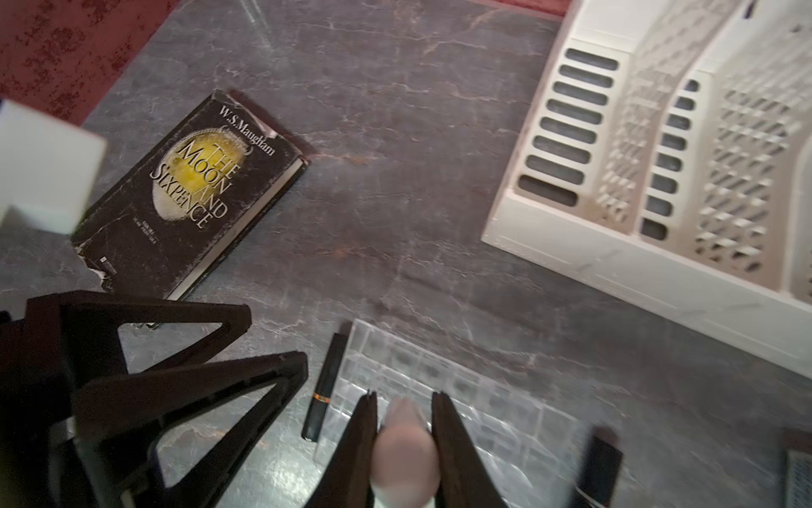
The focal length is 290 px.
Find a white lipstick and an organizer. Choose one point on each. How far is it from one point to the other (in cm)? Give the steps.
White lipstick: pixel (406, 440), depth ≈ 7.2 cm
Organizer: pixel (505, 395), depth ≈ 23.7 cm
Difference in the image plane ≈ 11.0 cm
Depth difference = 23.7 - 7.2 = 16.5 cm
Total distance = sqrt(difference in the image plane^2 + depth difference^2) = sqrt(11.0^2 + 16.5^2) = 19.8 cm
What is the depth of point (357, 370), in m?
0.252
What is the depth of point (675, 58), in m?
0.215
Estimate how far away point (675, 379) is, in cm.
23.0
